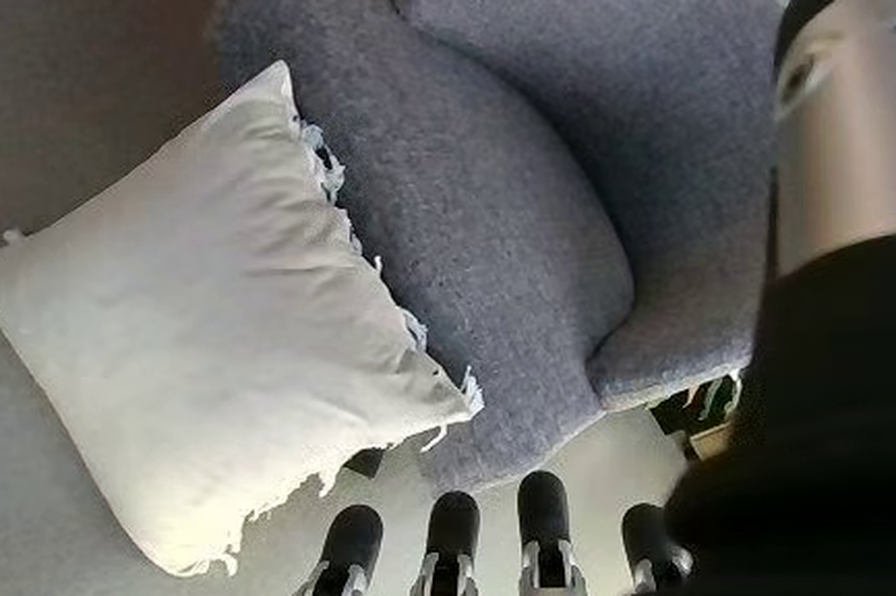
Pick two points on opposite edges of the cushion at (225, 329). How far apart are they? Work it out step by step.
True span ≈ 32.2 cm
Edge pixels: (128, 175), (316, 473)
Apparent span = sqrt((316 - 128)^2 + (473 - 175)^2) = 352 px
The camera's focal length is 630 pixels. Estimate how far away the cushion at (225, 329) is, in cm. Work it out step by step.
Distance from the camera = focal length * true span / apparent span = 630 * 32.2 / 352 = 57.6 cm
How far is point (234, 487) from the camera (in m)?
0.583
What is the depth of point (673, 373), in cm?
69.4
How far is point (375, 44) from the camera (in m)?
0.687
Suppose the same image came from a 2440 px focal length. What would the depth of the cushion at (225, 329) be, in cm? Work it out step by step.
Distance from the camera = focal length * true span / apparent span = 2440 * 32.2 / 352 = 223.2 cm
